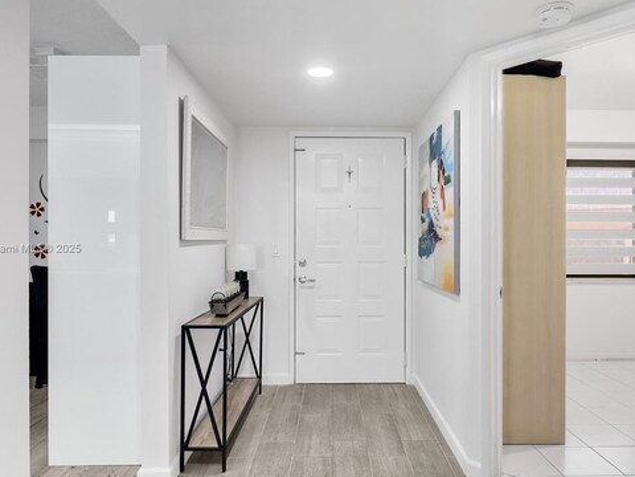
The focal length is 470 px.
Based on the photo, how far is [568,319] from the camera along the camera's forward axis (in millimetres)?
5000

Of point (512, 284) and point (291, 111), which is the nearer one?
point (512, 284)

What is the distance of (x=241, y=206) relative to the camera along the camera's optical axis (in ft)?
14.3

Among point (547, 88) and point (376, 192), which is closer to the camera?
point (547, 88)

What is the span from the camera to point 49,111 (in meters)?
2.72

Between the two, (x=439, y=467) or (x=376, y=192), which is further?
(x=376, y=192)

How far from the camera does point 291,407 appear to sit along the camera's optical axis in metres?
3.69

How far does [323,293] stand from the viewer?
171 inches

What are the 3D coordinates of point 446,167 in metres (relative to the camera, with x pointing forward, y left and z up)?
(3.01, -0.83, 0.45)

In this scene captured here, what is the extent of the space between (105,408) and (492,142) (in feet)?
8.55

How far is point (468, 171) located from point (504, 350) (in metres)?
1.14

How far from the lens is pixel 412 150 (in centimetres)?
430

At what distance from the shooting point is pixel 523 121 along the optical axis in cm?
290

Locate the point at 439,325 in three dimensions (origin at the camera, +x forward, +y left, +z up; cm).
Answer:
(329, -87, -61)

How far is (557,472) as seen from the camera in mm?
2551

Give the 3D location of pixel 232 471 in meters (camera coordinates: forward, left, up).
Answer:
(2.65, 0.48, -1.31)

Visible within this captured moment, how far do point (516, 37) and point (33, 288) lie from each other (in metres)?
4.14

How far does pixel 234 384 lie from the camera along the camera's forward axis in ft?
12.6

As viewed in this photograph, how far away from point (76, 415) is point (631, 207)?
5.55m

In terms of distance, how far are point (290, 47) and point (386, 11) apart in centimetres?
62

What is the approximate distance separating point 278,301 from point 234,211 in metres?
0.91
